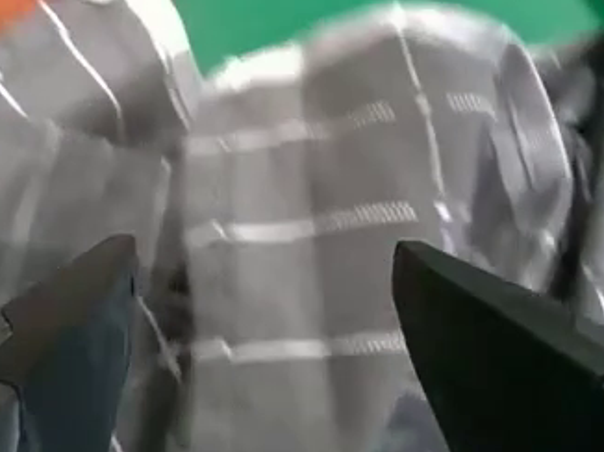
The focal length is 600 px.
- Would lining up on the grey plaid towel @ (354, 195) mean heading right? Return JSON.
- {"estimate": true}
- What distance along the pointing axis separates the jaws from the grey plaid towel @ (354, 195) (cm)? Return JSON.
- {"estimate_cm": 4.4}
